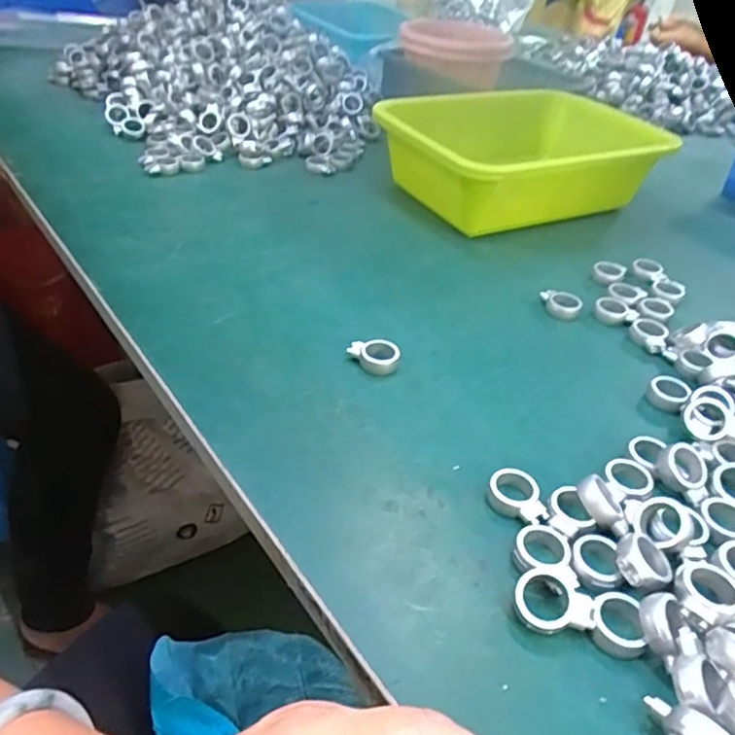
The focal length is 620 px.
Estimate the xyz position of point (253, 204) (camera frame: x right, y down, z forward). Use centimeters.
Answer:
(-10.9, -15.5, 58.7)

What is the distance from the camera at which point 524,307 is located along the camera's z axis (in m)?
0.483

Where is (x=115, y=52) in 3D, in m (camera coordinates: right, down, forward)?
(-0.321, -0.402, 0.785)

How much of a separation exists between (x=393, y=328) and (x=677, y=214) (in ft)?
1.275

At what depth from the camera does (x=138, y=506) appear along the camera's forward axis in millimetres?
888

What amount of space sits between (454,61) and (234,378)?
0.658 metres

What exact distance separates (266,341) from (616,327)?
26.2cm

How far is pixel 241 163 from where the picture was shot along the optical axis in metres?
0.658

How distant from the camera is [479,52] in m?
0.827

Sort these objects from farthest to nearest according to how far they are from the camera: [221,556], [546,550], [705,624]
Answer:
[221,556] > [546,550] > [705,624]

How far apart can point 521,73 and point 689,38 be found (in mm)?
645

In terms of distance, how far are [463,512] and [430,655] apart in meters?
0.081

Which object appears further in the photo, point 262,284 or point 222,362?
point 262,284

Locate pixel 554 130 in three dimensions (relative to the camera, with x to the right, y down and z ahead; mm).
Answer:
(211, -267, 694)

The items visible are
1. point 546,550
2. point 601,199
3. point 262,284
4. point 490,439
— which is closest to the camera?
point 546,550

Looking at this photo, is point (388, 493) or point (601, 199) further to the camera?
point (601, 199)

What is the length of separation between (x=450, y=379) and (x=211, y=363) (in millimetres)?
155

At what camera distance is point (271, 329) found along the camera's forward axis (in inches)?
17.02

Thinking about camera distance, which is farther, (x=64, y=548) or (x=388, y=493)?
(x=64, y=548)

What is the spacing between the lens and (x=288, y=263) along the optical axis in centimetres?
50.0

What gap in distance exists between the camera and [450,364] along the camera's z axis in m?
0.417

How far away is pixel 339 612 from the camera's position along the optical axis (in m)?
0.267

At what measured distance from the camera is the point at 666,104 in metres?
0.880
